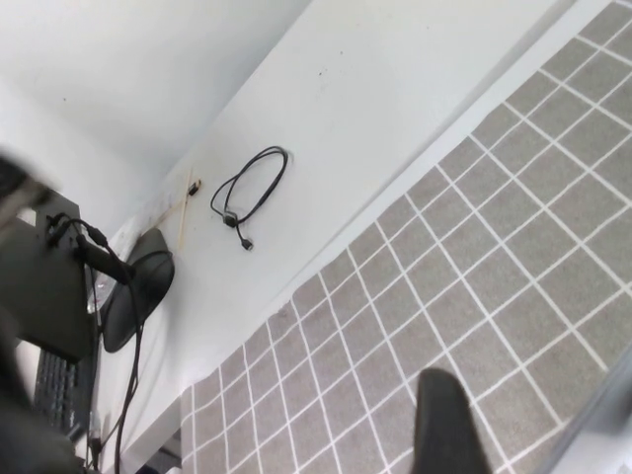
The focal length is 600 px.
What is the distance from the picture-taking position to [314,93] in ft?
2.824

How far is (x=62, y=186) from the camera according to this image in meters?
1.216

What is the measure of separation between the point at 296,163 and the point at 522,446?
50.8cm

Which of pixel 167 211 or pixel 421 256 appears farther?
pixel 167 211

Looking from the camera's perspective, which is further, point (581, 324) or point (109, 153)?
point (109, 153)

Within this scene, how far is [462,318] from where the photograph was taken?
1.435ft

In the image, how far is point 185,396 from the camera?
0.667 metres

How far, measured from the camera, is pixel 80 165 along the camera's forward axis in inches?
47.27

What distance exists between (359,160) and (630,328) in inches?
14.95

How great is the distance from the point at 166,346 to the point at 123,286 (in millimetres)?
243

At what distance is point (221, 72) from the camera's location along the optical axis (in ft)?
3.779

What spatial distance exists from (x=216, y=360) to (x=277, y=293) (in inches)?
4.05

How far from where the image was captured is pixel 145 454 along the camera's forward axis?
718 mm

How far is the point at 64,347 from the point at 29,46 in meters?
0.623

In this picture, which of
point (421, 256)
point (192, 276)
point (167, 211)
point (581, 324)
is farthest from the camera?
point (167, 211)

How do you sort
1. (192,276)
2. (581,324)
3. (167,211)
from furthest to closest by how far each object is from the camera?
(167,211), (192,276), (581,324)

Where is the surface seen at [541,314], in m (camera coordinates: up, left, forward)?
(-0.042, -0.148, 0.391)

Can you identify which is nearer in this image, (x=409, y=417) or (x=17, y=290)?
(x=409, y=417)

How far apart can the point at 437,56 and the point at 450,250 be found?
0.281 metres

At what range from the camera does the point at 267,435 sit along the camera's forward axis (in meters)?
0.527

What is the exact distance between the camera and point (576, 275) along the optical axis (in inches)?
15.30

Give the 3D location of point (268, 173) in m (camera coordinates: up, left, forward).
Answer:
(0.106, 0.064, 0.832)

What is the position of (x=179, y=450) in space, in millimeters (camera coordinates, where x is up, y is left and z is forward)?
(-214, 144, 642)
